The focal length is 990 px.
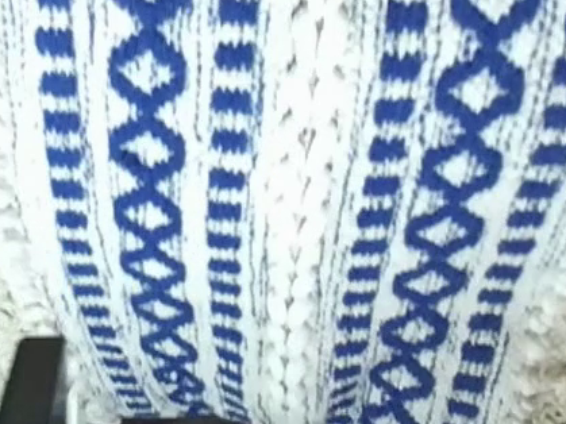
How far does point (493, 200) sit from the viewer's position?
0.490 metres

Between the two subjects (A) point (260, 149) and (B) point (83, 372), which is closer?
(A) point (260, 149)

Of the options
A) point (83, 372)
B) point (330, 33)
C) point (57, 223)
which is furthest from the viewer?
point (83, 372)

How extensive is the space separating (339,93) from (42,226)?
7.23 inches

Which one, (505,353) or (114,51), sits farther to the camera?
(505,353)

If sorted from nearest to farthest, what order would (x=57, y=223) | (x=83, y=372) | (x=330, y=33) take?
(x=330, y=33), (x=57, y=223), (x=83, y=372)

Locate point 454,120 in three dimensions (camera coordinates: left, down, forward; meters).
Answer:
(-0.075, -0.040, 0.461)

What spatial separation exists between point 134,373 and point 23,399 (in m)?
0.518

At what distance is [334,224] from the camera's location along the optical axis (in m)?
0.499

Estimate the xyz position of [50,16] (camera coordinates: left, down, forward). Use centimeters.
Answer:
(10.7, -8.9, 44.9)

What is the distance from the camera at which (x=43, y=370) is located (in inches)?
5.43

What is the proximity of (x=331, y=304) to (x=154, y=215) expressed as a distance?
11.0cm

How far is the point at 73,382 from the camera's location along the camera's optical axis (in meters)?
0.667

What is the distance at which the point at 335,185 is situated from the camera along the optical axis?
0.481 metres

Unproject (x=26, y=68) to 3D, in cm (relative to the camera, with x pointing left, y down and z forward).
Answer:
(12.2, -6.9, 46.3)

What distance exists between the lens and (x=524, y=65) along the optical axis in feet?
1.460

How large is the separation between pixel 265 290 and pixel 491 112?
15.3 cm

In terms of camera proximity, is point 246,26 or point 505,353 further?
point 505,353

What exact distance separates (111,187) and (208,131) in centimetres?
6.4

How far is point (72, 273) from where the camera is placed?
21.83 inches

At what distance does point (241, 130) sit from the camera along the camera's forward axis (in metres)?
0.468

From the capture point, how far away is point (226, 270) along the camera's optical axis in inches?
20.85

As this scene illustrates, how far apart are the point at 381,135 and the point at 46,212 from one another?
7.18 inches
